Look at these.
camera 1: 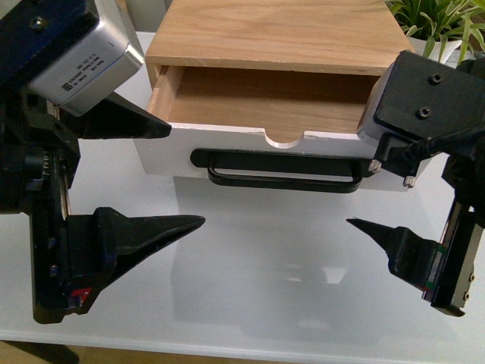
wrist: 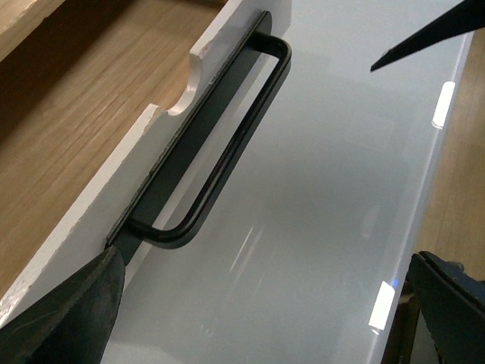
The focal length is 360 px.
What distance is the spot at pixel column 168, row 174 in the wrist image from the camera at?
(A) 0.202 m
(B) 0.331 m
A
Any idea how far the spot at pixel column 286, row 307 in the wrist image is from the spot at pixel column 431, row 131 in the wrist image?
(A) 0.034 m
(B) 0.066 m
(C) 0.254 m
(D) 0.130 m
C
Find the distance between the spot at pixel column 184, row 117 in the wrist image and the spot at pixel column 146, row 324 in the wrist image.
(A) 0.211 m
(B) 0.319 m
A
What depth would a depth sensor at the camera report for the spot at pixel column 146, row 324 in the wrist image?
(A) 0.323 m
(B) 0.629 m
A
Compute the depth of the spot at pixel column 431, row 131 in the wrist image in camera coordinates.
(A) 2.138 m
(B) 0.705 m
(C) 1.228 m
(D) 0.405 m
D
